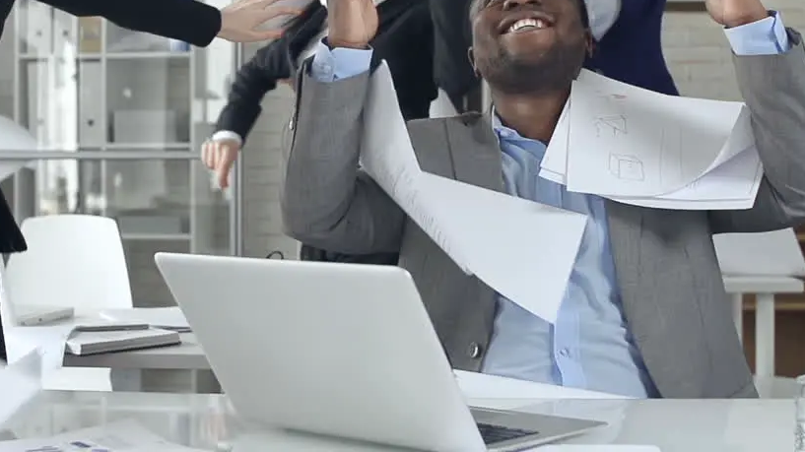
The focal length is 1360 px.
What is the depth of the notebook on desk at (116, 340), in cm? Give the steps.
Edges: (66, 345), (179, 334)
Real size ~ 20.1 cm
Apparent size = sqrt((179 - 66)**2 + (345 - 334)**2) = 114 px
Distance = focal length * real size / apparent size = 1360 * 20.1 / 114 = 239.8 cm
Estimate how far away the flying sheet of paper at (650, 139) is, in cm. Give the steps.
Edges: (551, 140), (758, 184)
Real size ~ 29.2 cm
Apparent size = sqrt((758 - 551)**2 + (184 - 140)**2) = 212 px
Distance = focal length * real size / apparent size = 1360 * 29.2 / 212 = 187.3 cm
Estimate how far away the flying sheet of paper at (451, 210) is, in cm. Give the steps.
Edges: (363, 120), (569, 279)
Real size ~ 33.5 cm
Apparent size = sqrt((569 - 363)**2 + (279 - 120)**2) = 260 px
Distance = focal length * real size / apparent size = 1360 * 33.5 / 260 = 175.2 cm
